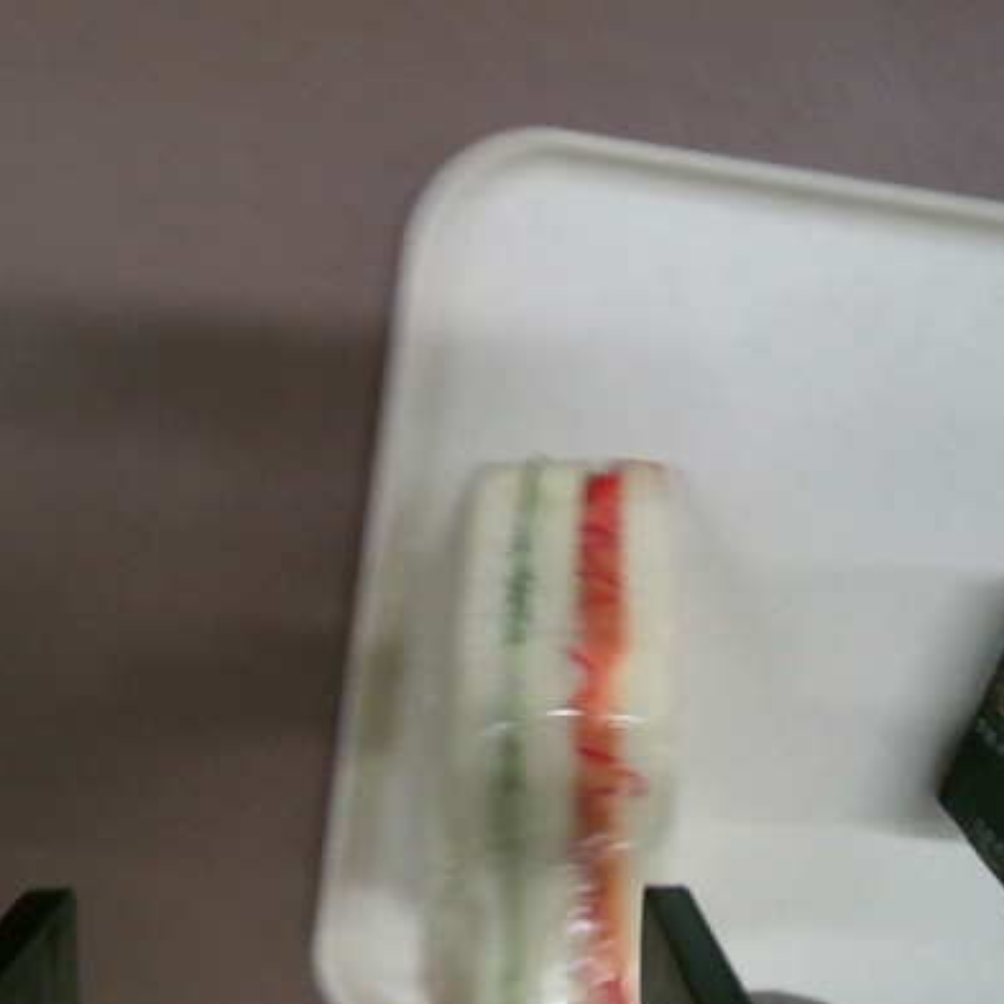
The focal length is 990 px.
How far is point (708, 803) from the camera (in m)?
0.29
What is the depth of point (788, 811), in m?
0.29
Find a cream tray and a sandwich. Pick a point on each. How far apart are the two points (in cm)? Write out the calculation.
Cream tray: pixel (844, 387), depth ≈ 26.1 cm
Sandwich: pixel (565, 721), depth ≈ 19.8 cm
Offset in the image plane ≈ 10.8 cm
Depth offset = 26.1 − 19.8 = 6.3 cm
Distance = √(offset in the image plane² + depth offset²) = √(10.8² + 6.3²) = 12.5 cm
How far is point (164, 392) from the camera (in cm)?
27.0
